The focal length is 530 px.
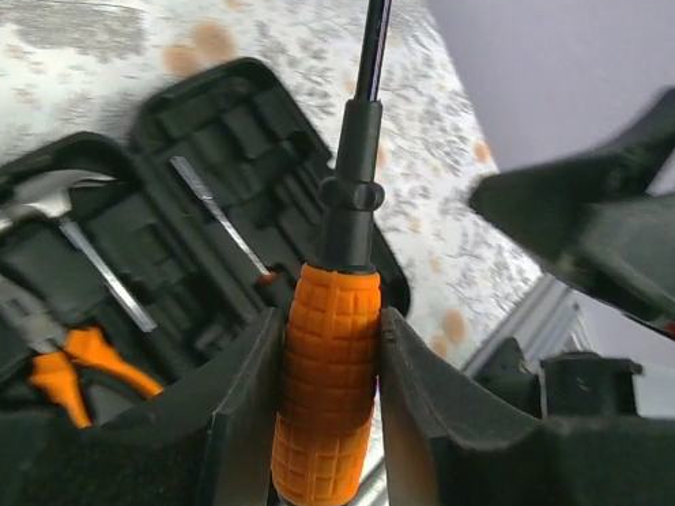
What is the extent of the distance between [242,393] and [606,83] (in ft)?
2.31

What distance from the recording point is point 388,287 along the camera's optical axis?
0.47 meters

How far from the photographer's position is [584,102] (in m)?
0.67

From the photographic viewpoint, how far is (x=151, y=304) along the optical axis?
12.76 inches

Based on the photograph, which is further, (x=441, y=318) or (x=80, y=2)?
(x=441, y=318)

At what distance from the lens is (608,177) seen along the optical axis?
0.22 metres

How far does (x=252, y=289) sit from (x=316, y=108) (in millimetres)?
211

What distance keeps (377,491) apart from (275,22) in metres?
0.42

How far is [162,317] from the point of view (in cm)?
33.3

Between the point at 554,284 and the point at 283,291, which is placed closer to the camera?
the point at 283,291

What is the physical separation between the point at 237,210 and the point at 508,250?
1.391 ft

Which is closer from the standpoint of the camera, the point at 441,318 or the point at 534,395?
the point at 534,395

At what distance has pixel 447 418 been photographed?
0.07 meters

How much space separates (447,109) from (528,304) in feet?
0.88

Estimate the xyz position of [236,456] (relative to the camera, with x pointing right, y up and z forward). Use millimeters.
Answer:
(-14, -27, 71)

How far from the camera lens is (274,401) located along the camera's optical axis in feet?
0.36

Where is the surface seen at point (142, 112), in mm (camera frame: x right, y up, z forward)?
(-122, 88, 330)

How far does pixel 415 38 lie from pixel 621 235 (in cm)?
57.5

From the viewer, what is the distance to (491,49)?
711 millimetres

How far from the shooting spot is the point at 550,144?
2.346 feet

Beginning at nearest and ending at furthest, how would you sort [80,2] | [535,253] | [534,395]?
[535,253] → [80,2] → [534,395]

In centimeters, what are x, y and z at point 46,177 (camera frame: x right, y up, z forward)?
(-15.9, 4.1, 28.9)

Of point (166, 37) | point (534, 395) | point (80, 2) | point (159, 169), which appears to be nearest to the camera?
point (159, 169)
